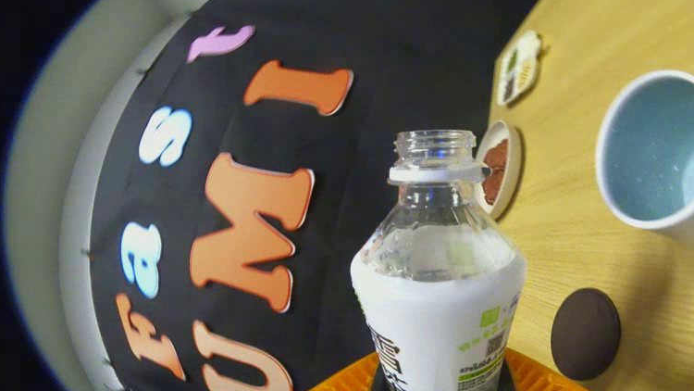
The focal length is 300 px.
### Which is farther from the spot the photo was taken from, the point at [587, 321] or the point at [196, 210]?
point at [196, 210]

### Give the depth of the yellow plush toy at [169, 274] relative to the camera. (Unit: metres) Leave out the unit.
No yellow plush toy in this image

